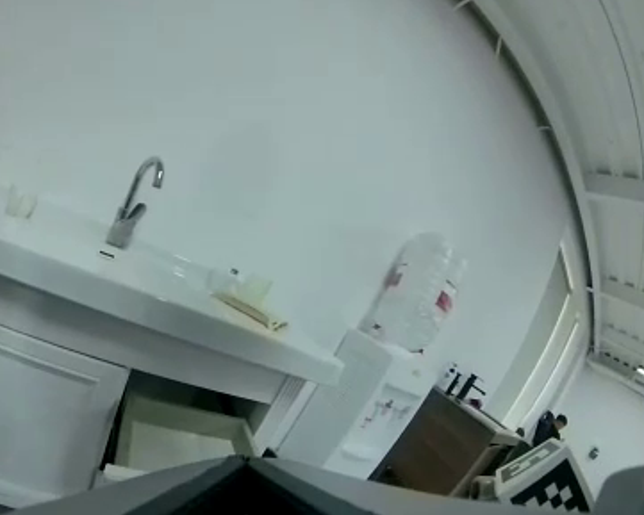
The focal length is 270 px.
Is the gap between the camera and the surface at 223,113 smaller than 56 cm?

No

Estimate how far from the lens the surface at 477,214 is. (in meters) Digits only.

1.48

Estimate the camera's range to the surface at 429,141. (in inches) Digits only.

49

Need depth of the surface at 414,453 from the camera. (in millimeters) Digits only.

1338

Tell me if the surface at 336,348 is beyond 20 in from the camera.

Yes

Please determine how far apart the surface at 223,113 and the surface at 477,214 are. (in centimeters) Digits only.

132

